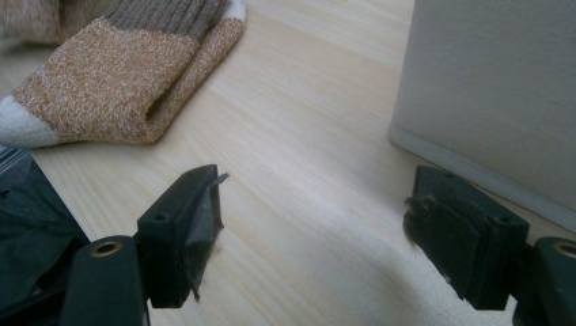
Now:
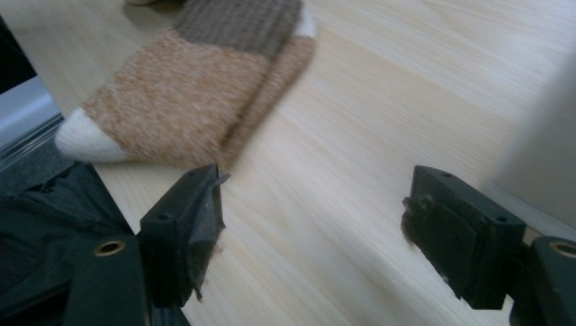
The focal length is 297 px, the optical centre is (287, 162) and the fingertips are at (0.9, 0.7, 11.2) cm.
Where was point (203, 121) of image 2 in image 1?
[128, 95]
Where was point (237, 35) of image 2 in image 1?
[165, 20]
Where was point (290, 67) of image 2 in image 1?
[218, 46]
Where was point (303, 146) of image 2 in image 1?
[230, 114]
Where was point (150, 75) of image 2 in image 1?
[79, 60]
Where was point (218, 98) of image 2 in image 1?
[144, 75]
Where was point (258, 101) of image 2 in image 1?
[187, 77]
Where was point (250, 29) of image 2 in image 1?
[177, 12]
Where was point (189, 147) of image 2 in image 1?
[114, 119]
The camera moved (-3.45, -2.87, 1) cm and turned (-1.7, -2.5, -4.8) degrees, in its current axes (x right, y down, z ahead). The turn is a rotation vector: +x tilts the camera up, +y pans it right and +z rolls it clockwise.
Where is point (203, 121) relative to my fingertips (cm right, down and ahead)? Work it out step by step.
In image 1: (128, 95)
Lens distortion: small
Without the rotation = (128, 95) rotated by (1.7, 2.5, 4.8) degrees = (150, 75)
Parallax in x = 150 - 203 = -53 px
Pixels from centre = 150 - 287 = -137 px
Depth = (focal length * move right - pixels from centre * move ahead) / parallax = (297 * (-3.45) - (-137) * 1) / (-53) = (-1024.65 - (-137)) / (-53) = -887.65 / (-53) = 16.7 cm
Right of the camera = (x - centre x) * depth / focal length = (203 - 287) * 16.7 / 297 = -4.7 cm
Down from the camera = (y - centre y) * depth / focal length = (121 - 162) * 16.7 / 297 = -2.3 cm
From the fingertips = (right, down, depth) - fingertips = (-4.7, -2.3, 16.7) - (0.9, 0.7, 11.2) = (-5.6, -3.0, 5.5) cm
If I closed now, would that point be between the fingertips? no
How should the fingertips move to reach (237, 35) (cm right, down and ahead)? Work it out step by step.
In image 1: (165, 20)
Lens distortion: small
Without the rotation = (165, 20) rotated by (1.7, 2.5, 4.8) degrees = (191, 2)
Parallax in x = 191 - 237 = -46 px
Pixels from centre = 191 - 287 = -96 px
Depth = (focal length * move right - pixels from centre * move ahead) / parallax = (297 * (-3.45) - (-96) * 1) / (-46) = (-1024.65 - (-96)) / (-46) = -928.65 / (-46) = 20.2 cm
Right of the camera = (x - centre x) * depth / focal length = (237 - 287) * 20.2 / 297 = -3.4 cm
Down from the camera = (y - centre y) * depth / focal length = (35 - 162) * 20.2 / 297 = -8.6 cm
From the fingertips = (right, down, depth) - fingertips = (-3.4, -8.6, 20.2) - (0.9, 0.7, 11.2) = (-4.3, -9.3, 9.0) cm
If I closed now, would that point be between the fingertips? no
